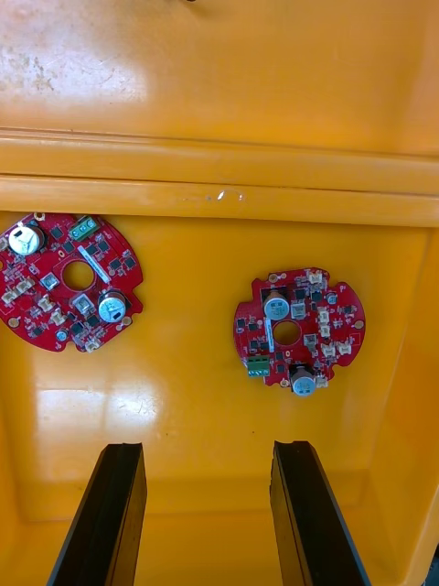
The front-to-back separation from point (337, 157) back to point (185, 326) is 92 millimetres.
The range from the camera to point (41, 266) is 217 millimetres.
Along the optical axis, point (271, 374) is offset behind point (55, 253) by 47 millimetres.
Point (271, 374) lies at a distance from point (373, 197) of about 148 millimetres.
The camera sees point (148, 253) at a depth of 232 millimetres.
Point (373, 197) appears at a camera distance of 167 millimetres.
